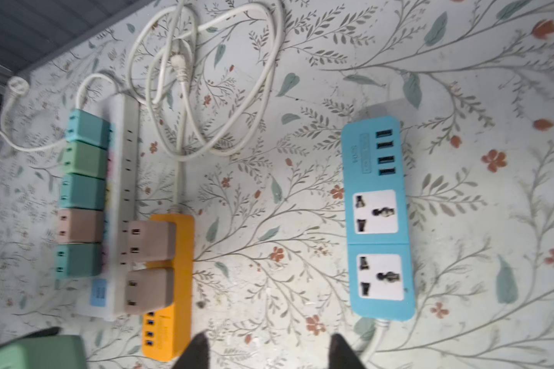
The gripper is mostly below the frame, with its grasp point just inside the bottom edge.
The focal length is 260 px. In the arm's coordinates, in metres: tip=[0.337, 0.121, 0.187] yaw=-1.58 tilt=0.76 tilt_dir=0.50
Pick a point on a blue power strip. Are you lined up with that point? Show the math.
Blue power strip: at (377, 218)
Where the gripper would land if lowered straight down: (347, 289)
Error right in the picture ≈ 0.032 m
Error up in the picture ≈ 0.060 m
Picture right, in the arm's axes = (cos(yaw), sin(yaw)) = (cos(-1.58), sin(-1.58)) = (-0.009, -1.000)
Picture up, in the arm's axes = (-sin(yaw), cos(yaw)) = (1.000, -0.009)
Move = error right · picture right + error up · picture up = 0.032 · (-0.009, -1.000) + 0.060 · (1.000, -0.009) = (0.060, -0.033) m
New position = tip + move = (0.337, 0.121) + (0.060, -0.033) = (0.397, 0.088) m
Distance to move = √(0.060² + (-0.033)²) = 0.068 m
Lined up (within 0.02 m)? 0.068 ≥ 0.02, so no
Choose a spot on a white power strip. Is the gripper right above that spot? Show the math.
White power strip: at (126, 166)
Where the gripper would land if lowered straight down: (347, 289)
Error right in the picture ≈ -0.304 m
Error up in the picture ≈ 0.146 m
Picture right, in the arm's axes = (cos(yaw), sin(yaw)) = (cos(-1.58), sin(-1.58)) = (-0.009, -1.000)
Picture up, in the arm's axes = (-sin(yaw), cos(yaw)) = (1.000, -0.009)
Move = error right · picture right + error up · picture up = -0.304 · (-0.009, -1.000) + 0.146 · (1.000, -0.009) = (0.149, 0.303) m
New position = tip + move = (0.337, 0.121) + (0.149, 0.303) = (0.486, 0.424) m
Distance to move = √(0.149² + 0.303²) = 0.338 m
Lined up (within 0.02 m)? 0.338 ≥ 0.02, so no
